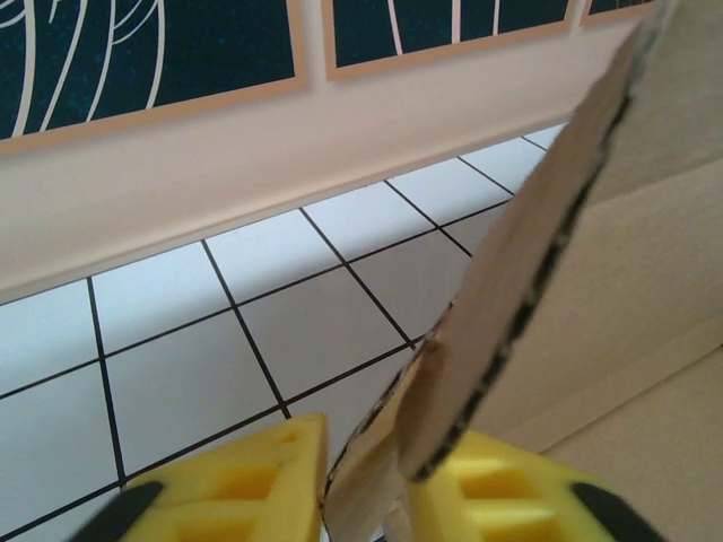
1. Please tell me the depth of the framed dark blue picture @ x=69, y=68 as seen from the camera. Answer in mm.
about 327 millimeters
